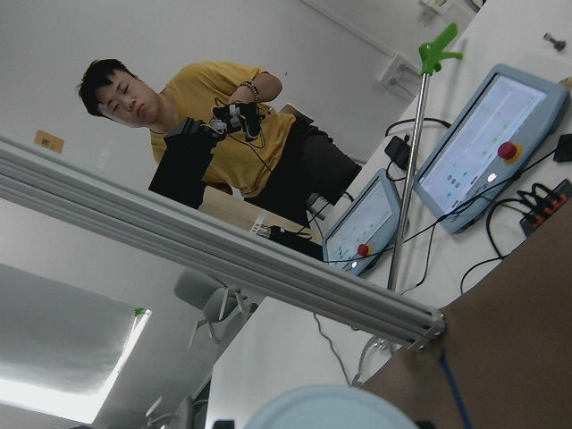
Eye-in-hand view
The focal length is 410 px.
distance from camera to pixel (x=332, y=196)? 1408 millimeters.
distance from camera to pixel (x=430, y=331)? 574 millimeters.
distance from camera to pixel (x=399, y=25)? 2161 millimeters.
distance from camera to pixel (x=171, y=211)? 449 millimeters.
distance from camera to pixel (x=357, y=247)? 1039 millimeters.
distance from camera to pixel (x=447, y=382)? 545 millimeters.
